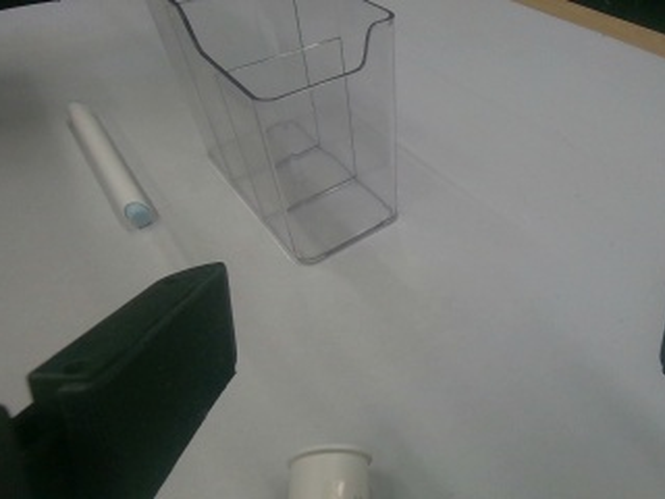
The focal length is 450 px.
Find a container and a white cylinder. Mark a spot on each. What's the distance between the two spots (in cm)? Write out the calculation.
Container: at (283, 61), depth ≈ 19.3 cm
White cylinder: at (329, 466), depth ≈ 13.2 cm
Offset in the image plane ≈ 14.7 cm
Depth offset = 19.3 - 13.2 = 6.1 cm
Distance = √(offset in the image plane² + depth offset²) = √(14.7² + 6.1²) = 15.9 cm
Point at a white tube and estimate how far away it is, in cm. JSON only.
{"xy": [125, 192], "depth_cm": 24.2}
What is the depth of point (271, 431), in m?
0.16
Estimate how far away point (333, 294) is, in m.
0.21
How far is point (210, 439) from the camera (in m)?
0.16
